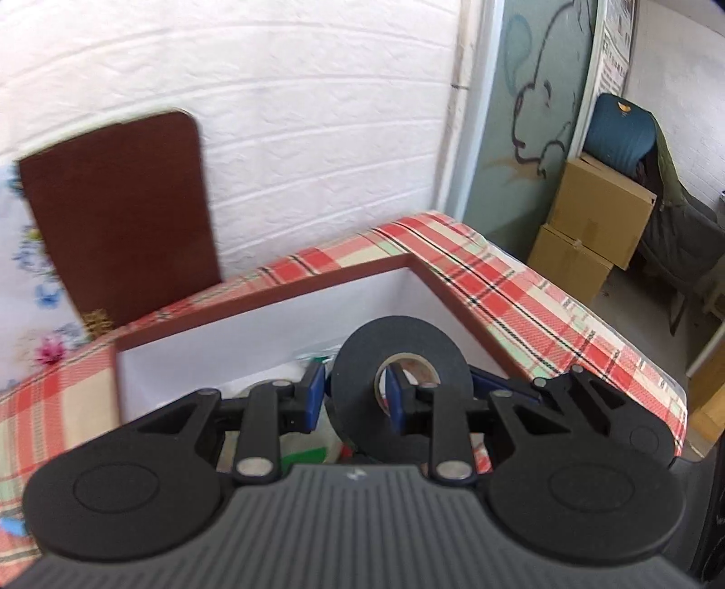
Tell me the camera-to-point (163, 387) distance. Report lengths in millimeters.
263
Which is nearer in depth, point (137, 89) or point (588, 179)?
point (137, 89)
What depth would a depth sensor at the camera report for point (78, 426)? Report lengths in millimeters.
238
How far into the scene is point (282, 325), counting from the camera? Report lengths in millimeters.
295
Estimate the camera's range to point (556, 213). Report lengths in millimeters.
1037
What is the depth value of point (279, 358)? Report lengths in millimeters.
321
